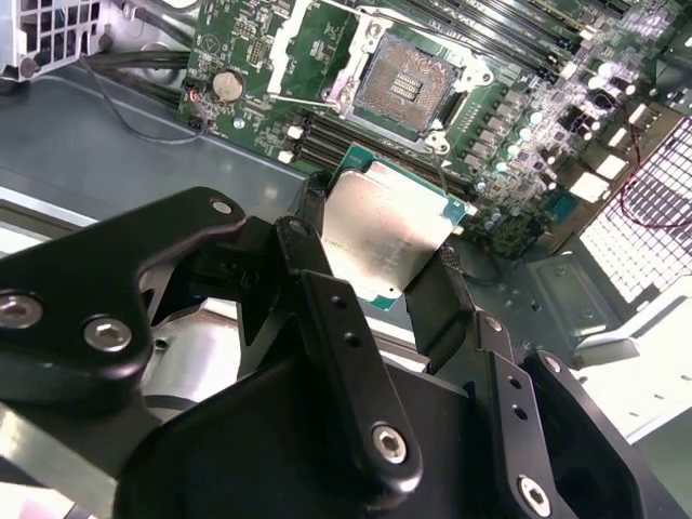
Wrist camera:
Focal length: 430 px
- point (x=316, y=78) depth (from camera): 29.6 centimetres
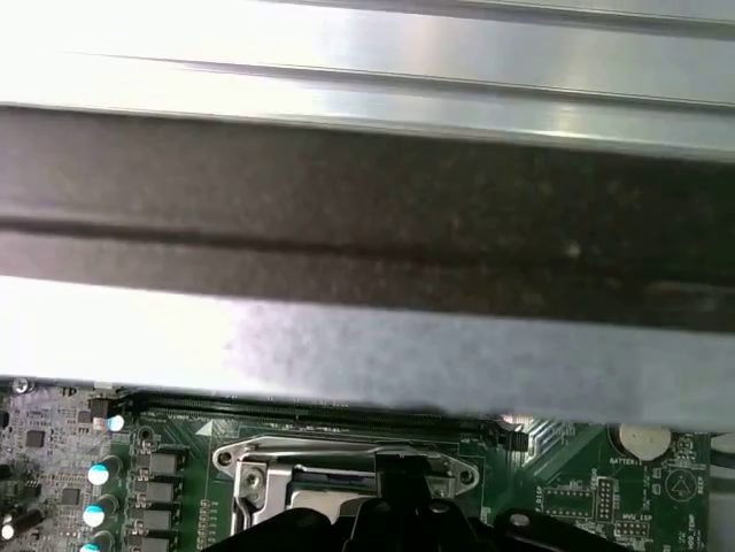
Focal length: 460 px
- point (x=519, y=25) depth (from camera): 21.0 centimetres
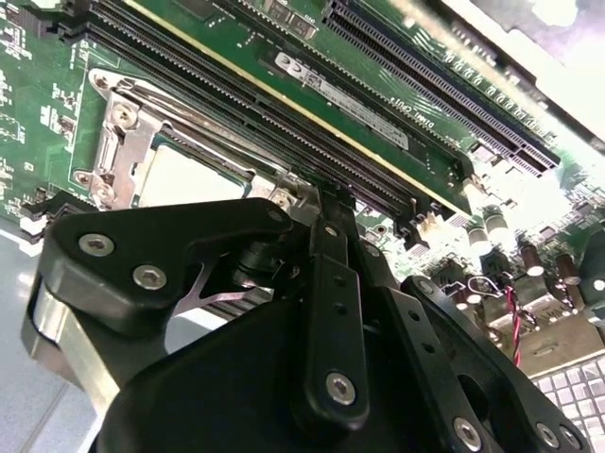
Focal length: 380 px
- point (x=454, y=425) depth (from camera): 6.4 centimetres
